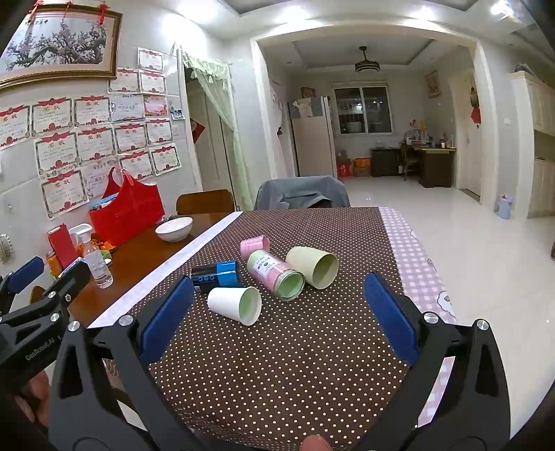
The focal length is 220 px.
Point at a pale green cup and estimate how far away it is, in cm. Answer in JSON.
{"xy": [314, 265], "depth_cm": 39.7}
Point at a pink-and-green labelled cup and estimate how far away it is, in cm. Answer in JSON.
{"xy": [275, 274], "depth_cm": 39.9}
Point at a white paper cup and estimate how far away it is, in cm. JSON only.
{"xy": [236, 304], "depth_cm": 33.1}
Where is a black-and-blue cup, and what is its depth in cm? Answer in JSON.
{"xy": [216, 272], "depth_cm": 43.6}
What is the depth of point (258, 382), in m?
0.235
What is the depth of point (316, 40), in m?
2.530
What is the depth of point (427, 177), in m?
3.030
